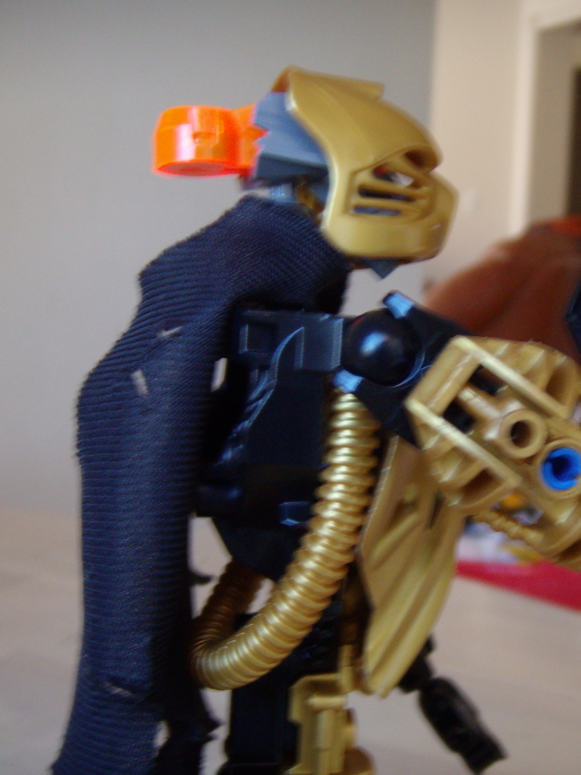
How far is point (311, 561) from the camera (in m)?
0.158
